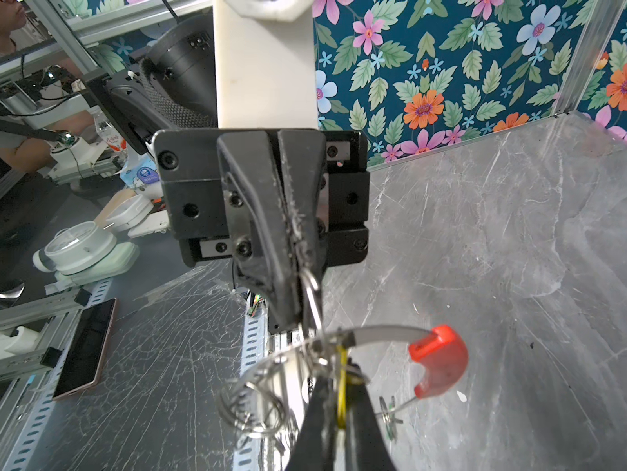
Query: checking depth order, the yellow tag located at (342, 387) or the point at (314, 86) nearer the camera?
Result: The yellow tag located at (342, 387)
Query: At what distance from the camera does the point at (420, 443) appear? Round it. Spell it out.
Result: Thirty-three centimetres
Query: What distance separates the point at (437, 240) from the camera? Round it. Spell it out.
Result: Forty-nine centimetres
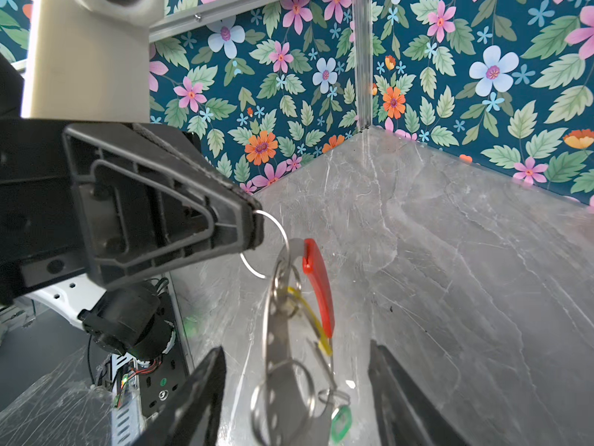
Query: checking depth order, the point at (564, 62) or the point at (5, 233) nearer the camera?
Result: The point at (5, 233)
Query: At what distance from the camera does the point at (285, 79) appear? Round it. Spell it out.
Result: Sixty-seven centimetres
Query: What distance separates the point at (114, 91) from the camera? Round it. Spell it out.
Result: Twelve centimetres
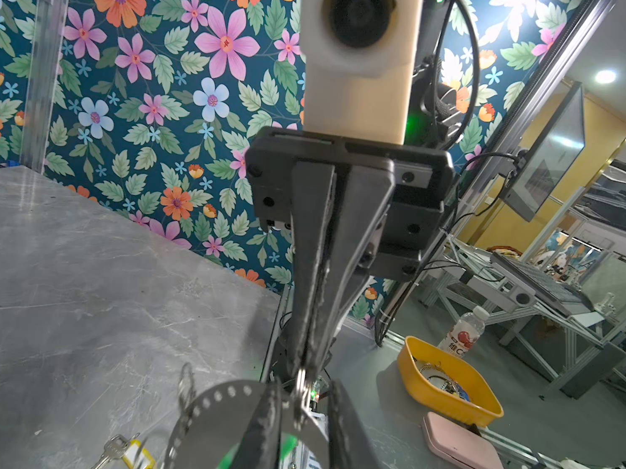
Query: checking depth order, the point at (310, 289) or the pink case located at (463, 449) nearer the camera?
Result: The point at (310, 289)
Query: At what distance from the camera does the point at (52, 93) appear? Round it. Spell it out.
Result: Sixty-seven centimetres
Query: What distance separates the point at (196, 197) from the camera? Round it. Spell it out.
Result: Seventy-five centimetres
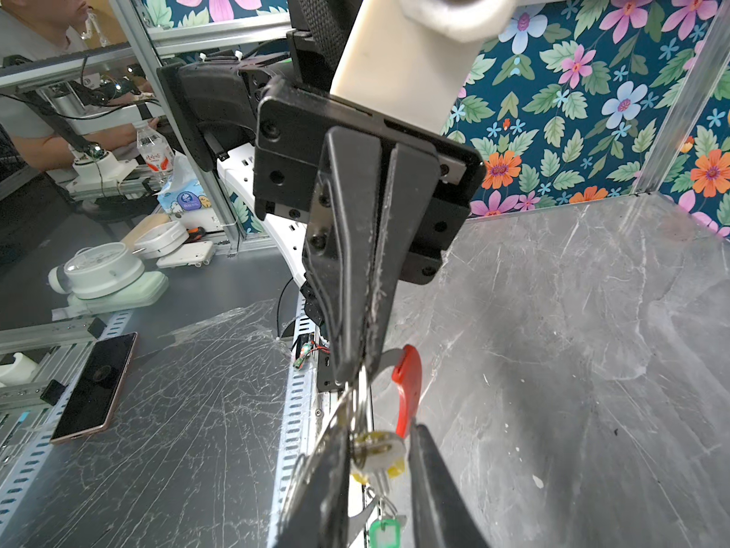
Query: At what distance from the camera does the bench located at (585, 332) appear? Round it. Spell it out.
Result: Forty-eight centimetres
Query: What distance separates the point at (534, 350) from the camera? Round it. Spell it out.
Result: Forty-seven centimetres
